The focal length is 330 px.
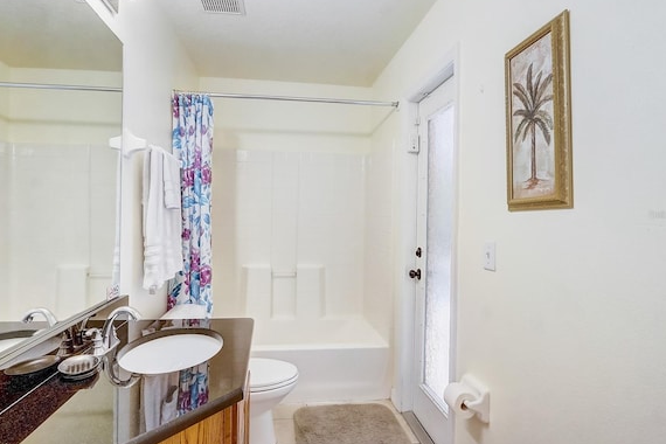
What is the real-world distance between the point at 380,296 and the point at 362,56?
1.80m

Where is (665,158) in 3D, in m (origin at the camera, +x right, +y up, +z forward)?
(0.71, 0.14, 0.74)

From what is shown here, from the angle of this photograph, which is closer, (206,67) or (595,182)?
(595,182)

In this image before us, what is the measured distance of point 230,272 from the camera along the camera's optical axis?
285cm

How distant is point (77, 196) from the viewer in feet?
3.40

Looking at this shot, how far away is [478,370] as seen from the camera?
1395 millimetres

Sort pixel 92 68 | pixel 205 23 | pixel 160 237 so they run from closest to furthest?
pixel 92 68 < pixel 160 237 < pixel 205 23

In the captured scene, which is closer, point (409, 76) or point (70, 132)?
point (70, 132)

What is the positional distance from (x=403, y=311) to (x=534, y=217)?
125cm

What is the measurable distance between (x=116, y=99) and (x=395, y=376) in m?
2.28

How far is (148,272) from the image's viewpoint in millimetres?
1533

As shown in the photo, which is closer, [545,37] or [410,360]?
[545,37]

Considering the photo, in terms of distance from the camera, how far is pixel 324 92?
2.92m

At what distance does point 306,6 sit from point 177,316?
6.14ft

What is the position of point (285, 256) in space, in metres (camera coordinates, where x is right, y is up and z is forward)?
(-0.43, -0.31, 2.95)

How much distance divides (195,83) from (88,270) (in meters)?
2.00

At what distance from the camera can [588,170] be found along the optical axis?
36.0 inches

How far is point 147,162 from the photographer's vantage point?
5.06 feet

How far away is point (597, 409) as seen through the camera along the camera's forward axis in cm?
91

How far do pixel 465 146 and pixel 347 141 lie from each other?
1.67m

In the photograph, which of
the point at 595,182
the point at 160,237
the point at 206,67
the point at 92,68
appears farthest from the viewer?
the point at 206,67

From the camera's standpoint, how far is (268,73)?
2670 mm

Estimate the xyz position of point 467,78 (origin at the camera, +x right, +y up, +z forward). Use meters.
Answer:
(0.59, 0.63, 1.47)
